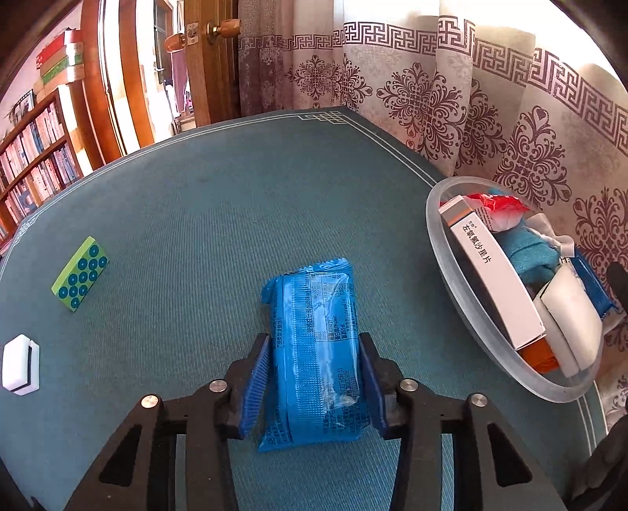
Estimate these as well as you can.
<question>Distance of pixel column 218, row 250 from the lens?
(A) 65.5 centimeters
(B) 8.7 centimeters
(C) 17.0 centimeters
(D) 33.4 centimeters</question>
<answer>(C) 17.0 centimeters</answer>
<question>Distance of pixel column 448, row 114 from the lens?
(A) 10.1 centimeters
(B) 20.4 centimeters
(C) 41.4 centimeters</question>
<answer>(B) 20.4 centimeters</answer>
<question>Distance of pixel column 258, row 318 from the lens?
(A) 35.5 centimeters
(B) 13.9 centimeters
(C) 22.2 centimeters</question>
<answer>(B) 13.9 centimeters</answer>
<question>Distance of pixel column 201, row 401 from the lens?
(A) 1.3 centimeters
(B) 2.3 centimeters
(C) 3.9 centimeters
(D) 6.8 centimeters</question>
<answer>(D) 6.8 centimeters</answer>
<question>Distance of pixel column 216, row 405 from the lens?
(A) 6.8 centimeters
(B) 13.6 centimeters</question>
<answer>(A) 6.8 centimeters</answer>
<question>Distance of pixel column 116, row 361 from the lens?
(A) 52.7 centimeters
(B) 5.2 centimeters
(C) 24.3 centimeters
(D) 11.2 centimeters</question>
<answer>(D) 11.2 centimeters</answer>
